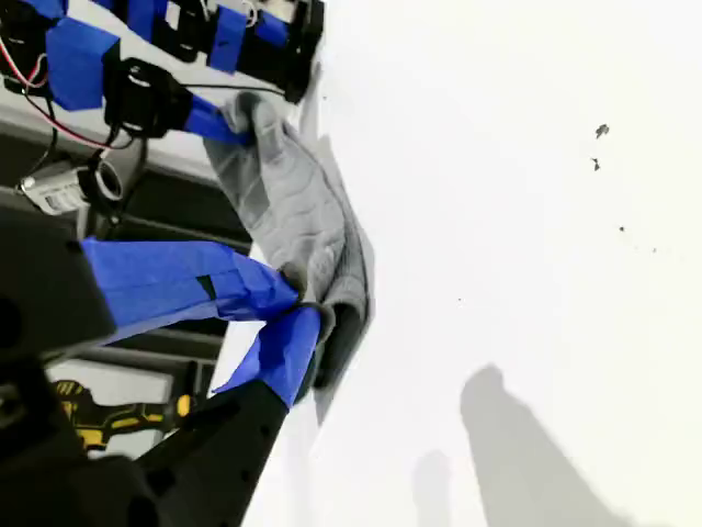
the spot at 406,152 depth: 24.7 cm.
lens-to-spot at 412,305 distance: 20.2 cm.
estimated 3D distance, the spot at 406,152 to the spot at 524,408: 15.1 cm.
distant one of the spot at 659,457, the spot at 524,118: The spot at 524,118.
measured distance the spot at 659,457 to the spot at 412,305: 11.4 cm.
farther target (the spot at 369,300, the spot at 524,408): The spot at 369,300.
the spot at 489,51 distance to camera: 18.8 cm.
